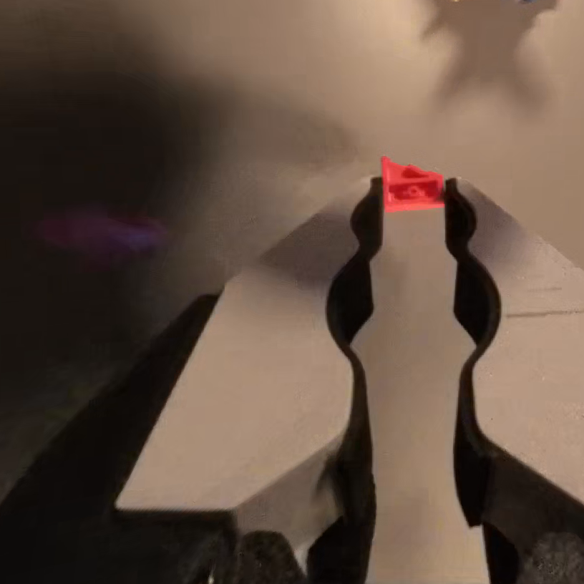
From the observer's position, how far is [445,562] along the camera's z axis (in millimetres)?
160

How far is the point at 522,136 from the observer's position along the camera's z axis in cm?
17.2

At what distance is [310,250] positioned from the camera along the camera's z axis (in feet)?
0.356

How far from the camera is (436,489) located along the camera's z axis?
0.161 meters

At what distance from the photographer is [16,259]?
0.503 ft

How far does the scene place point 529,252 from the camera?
0.099 meters

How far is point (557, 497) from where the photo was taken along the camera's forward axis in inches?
2.46

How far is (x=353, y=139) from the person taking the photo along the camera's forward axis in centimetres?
16.5

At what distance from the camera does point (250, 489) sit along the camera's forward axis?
0.233ft
